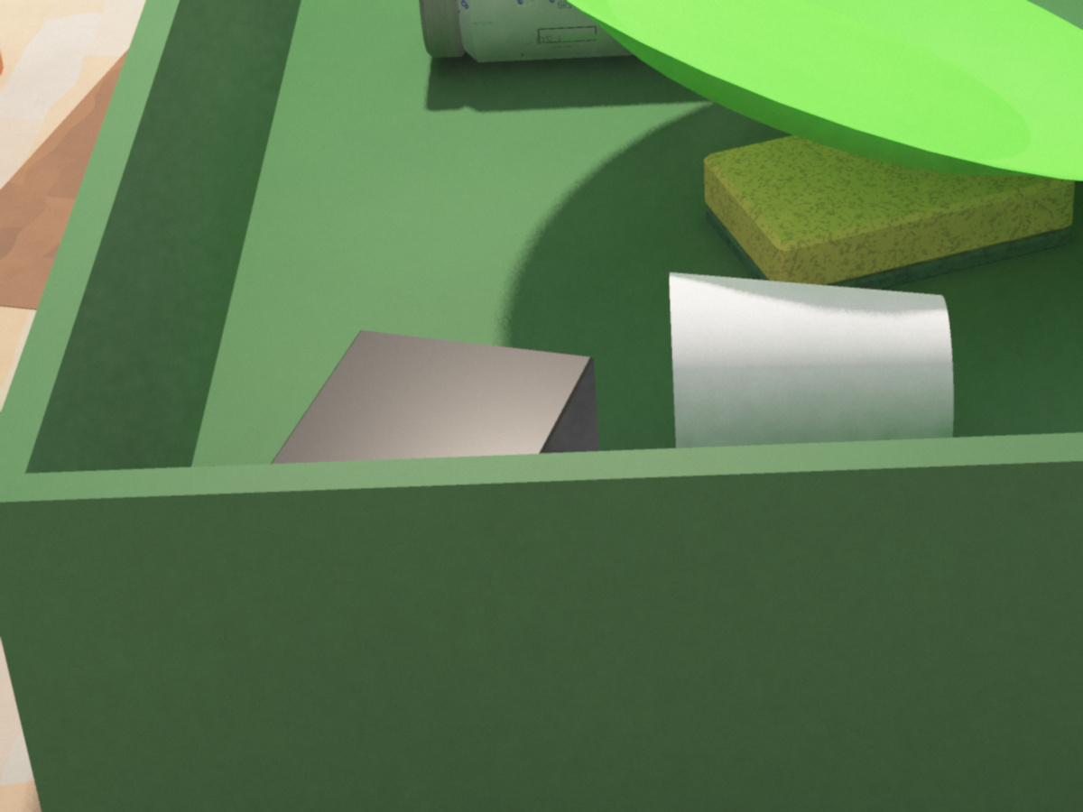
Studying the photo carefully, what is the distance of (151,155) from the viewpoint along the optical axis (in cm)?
76.0

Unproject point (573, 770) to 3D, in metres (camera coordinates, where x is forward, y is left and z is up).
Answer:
(0.635, -0.008, -0.091)

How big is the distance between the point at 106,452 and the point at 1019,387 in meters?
0.296

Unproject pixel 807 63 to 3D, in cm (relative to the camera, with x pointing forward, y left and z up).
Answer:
(86.9, -9.1, 11.7)

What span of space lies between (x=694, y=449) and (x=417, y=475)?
6.4 centimetres

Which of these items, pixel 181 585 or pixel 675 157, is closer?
pixel 181 585

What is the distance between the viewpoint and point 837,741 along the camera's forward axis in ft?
2.058

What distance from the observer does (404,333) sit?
2.823 ft

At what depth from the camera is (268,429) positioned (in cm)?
81.8

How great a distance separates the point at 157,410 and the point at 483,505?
19.5cm

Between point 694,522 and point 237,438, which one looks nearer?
point 694,522

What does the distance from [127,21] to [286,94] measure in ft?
0.370

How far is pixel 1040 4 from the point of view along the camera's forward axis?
1.036 metres

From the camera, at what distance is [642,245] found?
89.8cm

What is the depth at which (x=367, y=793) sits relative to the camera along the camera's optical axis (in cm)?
64.1

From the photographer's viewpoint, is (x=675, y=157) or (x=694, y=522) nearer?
(x=694, y=522)

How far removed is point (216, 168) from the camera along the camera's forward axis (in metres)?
0.867

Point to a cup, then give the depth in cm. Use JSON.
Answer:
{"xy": [807, 363], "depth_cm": 73.2}
